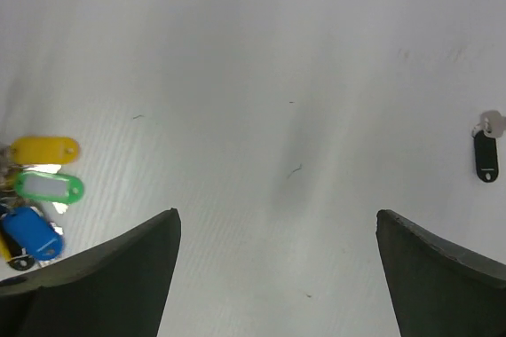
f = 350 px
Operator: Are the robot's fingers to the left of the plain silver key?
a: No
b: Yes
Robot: b
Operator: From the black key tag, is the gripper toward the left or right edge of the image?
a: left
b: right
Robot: a
